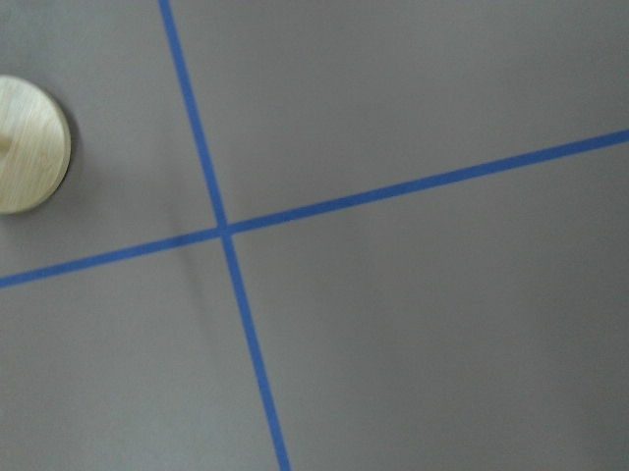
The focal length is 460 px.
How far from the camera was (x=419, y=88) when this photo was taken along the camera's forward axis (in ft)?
1.273

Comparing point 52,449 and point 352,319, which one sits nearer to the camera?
point 352,319

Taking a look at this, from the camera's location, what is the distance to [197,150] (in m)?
0.410

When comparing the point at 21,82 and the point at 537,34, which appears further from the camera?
the point at 21,82

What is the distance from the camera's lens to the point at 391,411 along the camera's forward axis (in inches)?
15.85

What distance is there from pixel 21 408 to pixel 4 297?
10.9 cm

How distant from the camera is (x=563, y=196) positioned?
0.380m

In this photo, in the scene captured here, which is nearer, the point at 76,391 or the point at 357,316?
the point at 357,316

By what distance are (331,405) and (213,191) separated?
8.60 inches

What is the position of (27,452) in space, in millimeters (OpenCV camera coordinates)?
(-279, 208, 440)

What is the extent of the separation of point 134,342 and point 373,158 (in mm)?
276

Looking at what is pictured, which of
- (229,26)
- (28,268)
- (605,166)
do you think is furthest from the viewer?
(28,268)

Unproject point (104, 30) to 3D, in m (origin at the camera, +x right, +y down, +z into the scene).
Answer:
(-0.191, -0.188, 0.413)

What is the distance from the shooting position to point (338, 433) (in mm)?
408

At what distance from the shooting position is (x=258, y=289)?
16.12 inches

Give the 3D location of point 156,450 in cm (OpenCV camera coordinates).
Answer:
(-14.8, 19.9, 42.7)

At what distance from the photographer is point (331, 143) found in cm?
39.7

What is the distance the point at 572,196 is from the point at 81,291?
0.443 meters

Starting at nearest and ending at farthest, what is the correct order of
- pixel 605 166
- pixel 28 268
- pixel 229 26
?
1. pixel 605 166
2. pixel 229 26
3. pixel 28 268

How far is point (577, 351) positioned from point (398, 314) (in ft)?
0.498

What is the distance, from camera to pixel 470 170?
38.7cm

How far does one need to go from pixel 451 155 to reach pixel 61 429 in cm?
44.1

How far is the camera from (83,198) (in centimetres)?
42.2
